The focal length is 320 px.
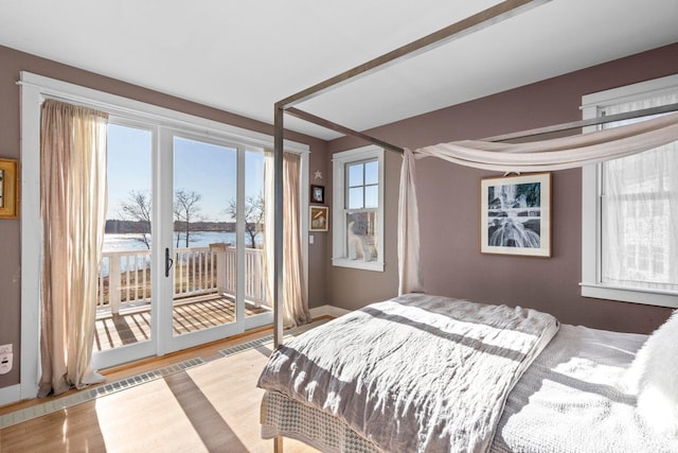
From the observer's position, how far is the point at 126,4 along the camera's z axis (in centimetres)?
184

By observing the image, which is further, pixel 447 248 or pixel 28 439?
pixel 447 248

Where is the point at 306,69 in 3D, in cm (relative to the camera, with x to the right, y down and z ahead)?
(-26, -128, 262)

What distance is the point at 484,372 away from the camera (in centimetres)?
134

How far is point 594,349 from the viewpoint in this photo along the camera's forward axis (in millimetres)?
1632

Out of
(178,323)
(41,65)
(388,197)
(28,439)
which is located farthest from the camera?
(388,197)

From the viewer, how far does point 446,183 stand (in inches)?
132

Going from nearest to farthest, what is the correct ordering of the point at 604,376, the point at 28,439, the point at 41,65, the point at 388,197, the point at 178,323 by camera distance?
1. the point at 604,376
2. the point at 28,439
3. the point at 41,65
4. the point at 178,323
5. the point at 388,197

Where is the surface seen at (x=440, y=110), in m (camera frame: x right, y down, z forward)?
(1.09, -1.24, 3.45)

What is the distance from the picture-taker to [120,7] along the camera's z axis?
1.87 meters

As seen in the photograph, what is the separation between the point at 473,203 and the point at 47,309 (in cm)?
373

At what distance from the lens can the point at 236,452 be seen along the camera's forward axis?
72.2 inches

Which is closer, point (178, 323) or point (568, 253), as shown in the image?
point (568, 253)

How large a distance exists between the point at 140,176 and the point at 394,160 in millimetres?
2694

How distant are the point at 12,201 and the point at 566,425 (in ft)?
11.2

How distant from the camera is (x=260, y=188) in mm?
3945

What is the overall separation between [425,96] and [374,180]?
1309 mm

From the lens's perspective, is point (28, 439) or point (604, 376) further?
point (28, 439)

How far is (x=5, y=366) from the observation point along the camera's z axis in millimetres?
2289

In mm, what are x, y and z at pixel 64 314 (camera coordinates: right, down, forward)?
(-2144, 686, 2496)

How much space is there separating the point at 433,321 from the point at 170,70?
2.79 meters

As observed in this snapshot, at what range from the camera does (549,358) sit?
1.53 m

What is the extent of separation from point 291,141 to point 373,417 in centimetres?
357
